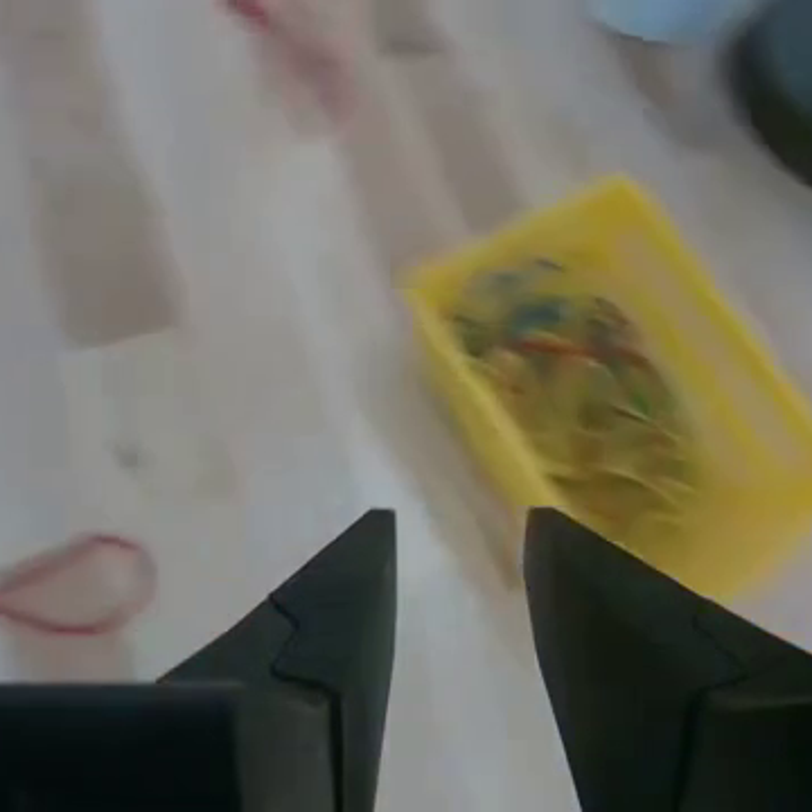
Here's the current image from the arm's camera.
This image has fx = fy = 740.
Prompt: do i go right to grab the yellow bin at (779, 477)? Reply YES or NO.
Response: YES.

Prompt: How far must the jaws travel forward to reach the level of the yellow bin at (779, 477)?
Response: 0.168 meters.

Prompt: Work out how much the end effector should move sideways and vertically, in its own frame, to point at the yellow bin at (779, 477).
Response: Right by 0.143 meters, then down by 0.071 meters.

